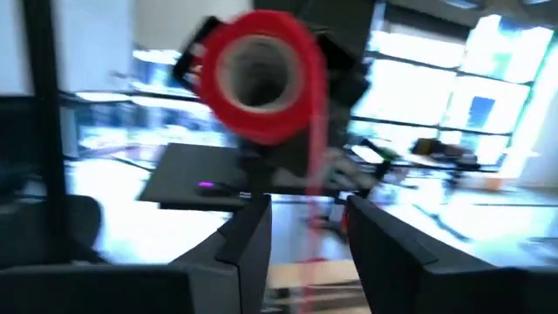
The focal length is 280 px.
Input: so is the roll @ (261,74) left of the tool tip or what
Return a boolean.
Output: True
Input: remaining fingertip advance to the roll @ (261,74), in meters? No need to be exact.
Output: 0.04 meters
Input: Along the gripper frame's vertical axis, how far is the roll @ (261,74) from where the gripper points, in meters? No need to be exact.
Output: 0.05 meters up
